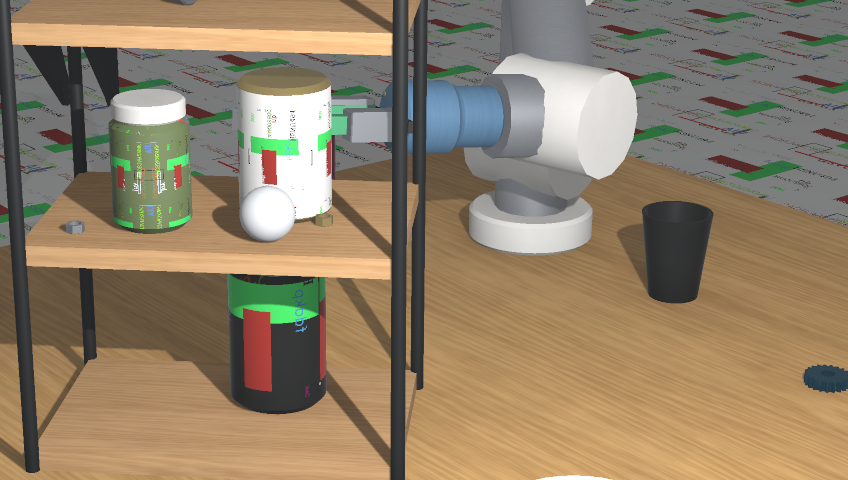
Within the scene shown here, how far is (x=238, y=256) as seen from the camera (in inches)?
55.15

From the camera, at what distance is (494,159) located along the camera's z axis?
6.416 ft

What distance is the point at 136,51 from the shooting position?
532.7cm

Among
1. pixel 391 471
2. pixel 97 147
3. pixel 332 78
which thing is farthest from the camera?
pixel 332 78

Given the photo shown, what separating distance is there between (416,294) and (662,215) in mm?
361

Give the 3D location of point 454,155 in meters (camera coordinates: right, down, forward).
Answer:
(0.038, -0.104, 2.292)

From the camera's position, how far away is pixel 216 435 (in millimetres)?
1500

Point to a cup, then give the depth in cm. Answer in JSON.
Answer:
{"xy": [675, 249], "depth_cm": 180.4}

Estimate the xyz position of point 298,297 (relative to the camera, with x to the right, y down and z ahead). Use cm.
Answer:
(-10.1, 4.6, 150.4)

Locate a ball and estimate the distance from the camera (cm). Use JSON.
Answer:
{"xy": [267, 213], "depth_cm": 140.0}

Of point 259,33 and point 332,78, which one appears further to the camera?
point 332,78

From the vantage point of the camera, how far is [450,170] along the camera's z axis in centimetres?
223.4

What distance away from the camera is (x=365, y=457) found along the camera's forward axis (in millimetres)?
1465

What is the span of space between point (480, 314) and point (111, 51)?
50.2 centimetres

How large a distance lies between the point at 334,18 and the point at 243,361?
31.4 centimetres

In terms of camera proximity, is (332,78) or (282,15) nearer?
(282,15)

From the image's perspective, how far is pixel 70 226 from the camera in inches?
56.52

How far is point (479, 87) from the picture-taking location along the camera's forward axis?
5.607 feet

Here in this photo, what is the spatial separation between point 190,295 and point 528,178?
373 mm
